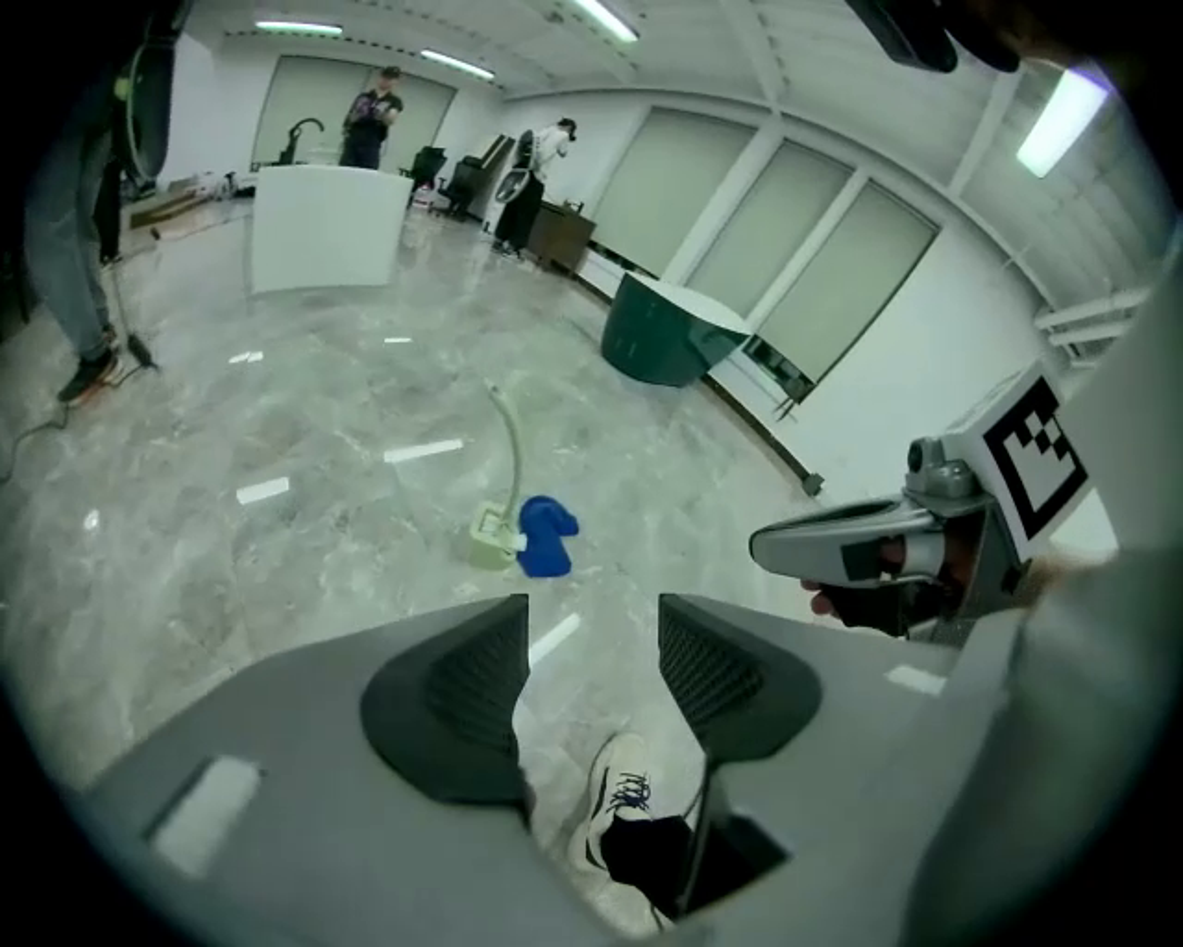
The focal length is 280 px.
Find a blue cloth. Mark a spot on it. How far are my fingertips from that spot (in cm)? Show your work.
Where the fingertips would meet: pixel (618, 593), depth ~ 11.0 cm
Blue cloth: pixel (544, 518), depth ~ 64.2 cm
Ahead = object depth - fingertip depth = 64.2 - 11.0 = 53.2 cm
Right of the fingertips ~ -13.8 cm
Down from the fingertips ~ 7.3 cm
Distance = sqrt(ahead**2 + right**2 + down**2) = sqrt(53.2**2 + (-13.8)**2 + 7.3**2) = 55.4 cm
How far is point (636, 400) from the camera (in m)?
1.490
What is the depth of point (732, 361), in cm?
238.7
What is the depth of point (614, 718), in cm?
45.1
